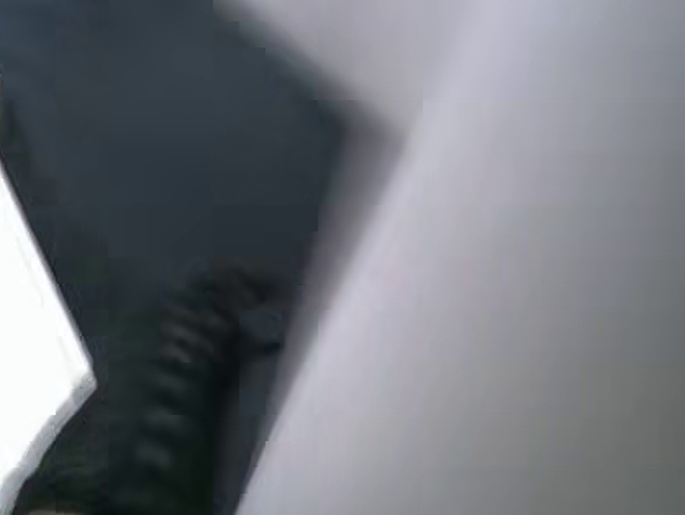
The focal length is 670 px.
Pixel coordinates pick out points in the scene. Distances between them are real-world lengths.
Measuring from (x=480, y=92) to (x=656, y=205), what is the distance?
1.6 cm

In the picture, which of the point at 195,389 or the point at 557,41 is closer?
the point at 557,41

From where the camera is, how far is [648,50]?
1.97 inches

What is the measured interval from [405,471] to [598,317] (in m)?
0.021

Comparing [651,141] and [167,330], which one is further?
[167,330]

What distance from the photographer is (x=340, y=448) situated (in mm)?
60

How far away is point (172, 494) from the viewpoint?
2.66 inches

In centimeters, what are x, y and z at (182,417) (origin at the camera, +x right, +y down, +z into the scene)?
(-1.7, 1.7, 7.0)

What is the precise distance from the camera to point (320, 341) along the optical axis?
0.207ft

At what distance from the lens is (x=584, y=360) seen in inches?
2.04

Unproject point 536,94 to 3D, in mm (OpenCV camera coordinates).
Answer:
(15, -12, 51)

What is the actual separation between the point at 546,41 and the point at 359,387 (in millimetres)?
32

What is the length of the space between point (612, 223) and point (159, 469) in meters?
0.049

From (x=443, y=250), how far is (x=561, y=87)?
0.049 ft

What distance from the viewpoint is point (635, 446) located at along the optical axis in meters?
0.053

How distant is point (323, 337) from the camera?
0.063m

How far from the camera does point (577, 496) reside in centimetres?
5.5

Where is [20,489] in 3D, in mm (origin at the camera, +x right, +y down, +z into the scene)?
(-34, 24, 67)

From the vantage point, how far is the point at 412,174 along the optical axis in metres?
0.057

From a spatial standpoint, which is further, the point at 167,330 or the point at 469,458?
the point at 167,330
